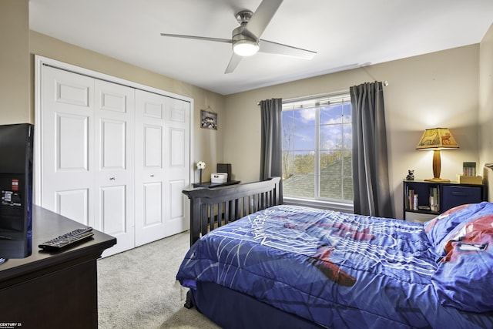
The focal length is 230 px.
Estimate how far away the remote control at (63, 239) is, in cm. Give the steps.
Edges: (40, 249), (93, 229)
True size across the view ≈ 23.9 cm
Size in the image = √((93 − 40)² + (249 − 229)²) = 57 px
Distance = focal length × true size / size in the image = 230 × 23.9 / 57 = 96.4 cm
